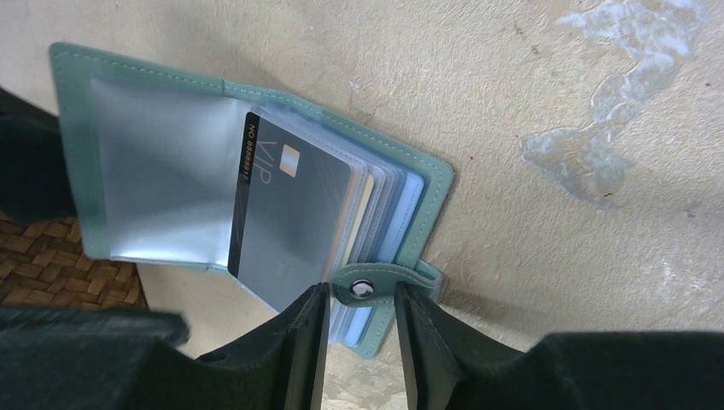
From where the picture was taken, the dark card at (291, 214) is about 154 mm away.
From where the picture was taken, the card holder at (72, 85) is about 136 mm away.
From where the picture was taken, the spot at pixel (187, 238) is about 181 mm away.
